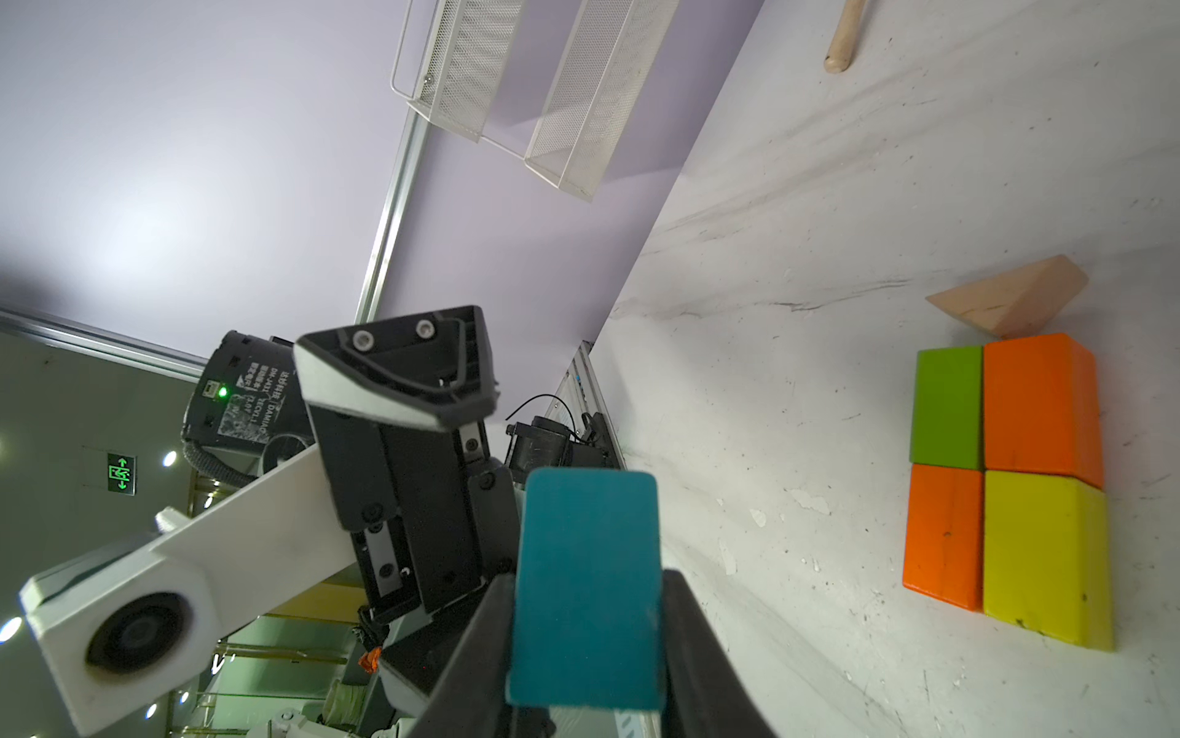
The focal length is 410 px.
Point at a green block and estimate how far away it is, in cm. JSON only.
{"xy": [948, 388], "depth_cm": 22.0}
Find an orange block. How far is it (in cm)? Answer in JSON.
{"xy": [1042, 436], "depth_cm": 18.2}
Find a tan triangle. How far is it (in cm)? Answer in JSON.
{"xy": [1010, 303], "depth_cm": 20.7}
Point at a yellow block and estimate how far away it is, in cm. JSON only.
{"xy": [1046, 562], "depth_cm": 17.0}
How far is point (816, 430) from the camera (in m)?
0.314
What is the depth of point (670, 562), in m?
0.418
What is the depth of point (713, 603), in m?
0.354
